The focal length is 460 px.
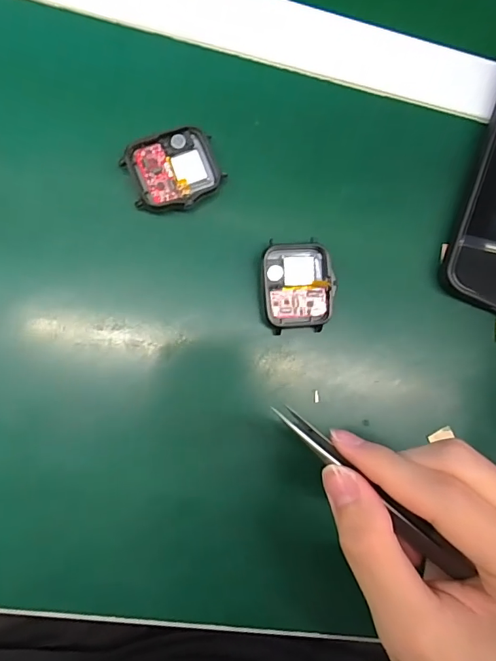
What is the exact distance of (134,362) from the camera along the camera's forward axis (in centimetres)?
26.1

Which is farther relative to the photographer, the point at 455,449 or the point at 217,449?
the point at 217,449

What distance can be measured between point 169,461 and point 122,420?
0.035 m

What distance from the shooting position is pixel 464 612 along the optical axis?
0.175 m

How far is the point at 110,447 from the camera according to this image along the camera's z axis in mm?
252

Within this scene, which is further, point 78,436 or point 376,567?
point 78,436

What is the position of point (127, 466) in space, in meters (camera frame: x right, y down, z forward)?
(-0.066, 0.074, 0.252)

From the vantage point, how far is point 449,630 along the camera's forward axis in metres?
0.172

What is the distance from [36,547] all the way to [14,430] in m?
0.058

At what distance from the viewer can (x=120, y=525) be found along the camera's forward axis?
242 mm

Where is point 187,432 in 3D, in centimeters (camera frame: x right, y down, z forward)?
(-3.5, 5.8, 26.3)

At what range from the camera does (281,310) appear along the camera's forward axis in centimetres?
24.1

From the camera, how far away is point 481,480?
182 mm

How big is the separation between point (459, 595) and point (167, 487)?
0.148 metres

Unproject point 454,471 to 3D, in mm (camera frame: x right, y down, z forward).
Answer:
(82, 56, 182)

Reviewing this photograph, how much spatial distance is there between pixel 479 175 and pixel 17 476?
0.298 meters

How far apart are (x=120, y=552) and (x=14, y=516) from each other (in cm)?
5.6

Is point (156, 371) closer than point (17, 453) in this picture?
No

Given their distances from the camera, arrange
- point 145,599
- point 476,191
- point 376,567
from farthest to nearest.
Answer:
point 476,191 > point 145,599 > point 376,567

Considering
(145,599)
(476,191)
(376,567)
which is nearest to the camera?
(376,567)

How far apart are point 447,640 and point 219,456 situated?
135mm

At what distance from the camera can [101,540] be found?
9.32 inches

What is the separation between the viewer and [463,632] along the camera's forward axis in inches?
6.79
